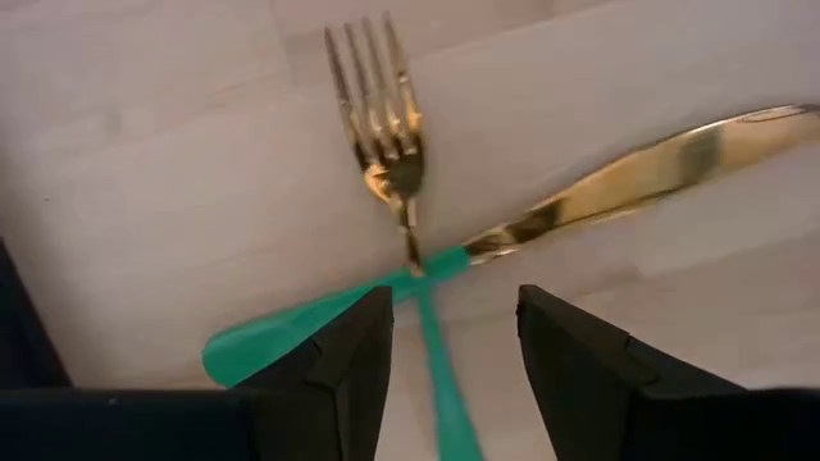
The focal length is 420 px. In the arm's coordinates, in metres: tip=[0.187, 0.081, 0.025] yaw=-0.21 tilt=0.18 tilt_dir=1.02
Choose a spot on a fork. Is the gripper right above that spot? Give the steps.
Fork: at (386, 117)
Spot straight below the gripper: (436, 270)
Offset right in the picture ≈ -0.016 m
Offset up in the picture ≈ 0.052 m
Picture right, in the arm's axes = (cos(yaw), sin(yaw)) = (cos(-0.21), sin(-0.21)) = (0.978, -0.208)
Picture up, in the arm's axes = (-sin(yaw), cos(yaw)) = (0.208, 0.978)
Move = offset right × picture right + offset up × picture up = -0.016 × (0.978, -0.208) + 0.052 × (0.208, 0.978) = (-0.005, 0.054) m
Target = tip + move = (0.187, 0.081) + (-0.005, 0.054) = (0.182, 0.135) m
Length of the move = √((-0.005)² + 0.054²) = 0.054 m
Lined up (within 0.02 m)? 0.054 ≥ 0.02, so no
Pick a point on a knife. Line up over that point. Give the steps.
Knife: at (641, 168)
Spot straight below the gripper: (436, 270)
Offset right in the picture ≈ 0.070 m
Offset up in the picture ≈ 0.035 m
Picture right, in the arm's axes = (cos(yaw), sin(yaw)) = (cos(-0.21), sin(-0.21)) = (0.978, -0.208)
Picture up, in the arm's axes = (-sin(yaw), cos(yaw)) = (0.208, 0.978)
Move = offset right × picture right + offset up × picture up = 0.070 × (0.978, -0.208) + 0.035 × (0.208, 0.978) = (0.076, 0.020) m
Target = tip + move = (0.187, 0.081) + (0.076, 0.020) = (0.263, 0.101) m
Length of the move = √(0.076² + 0.020²) = 0.079 m
Lined up before moving (within 0.02 m)? 0.079 ≥ 0.02, so no
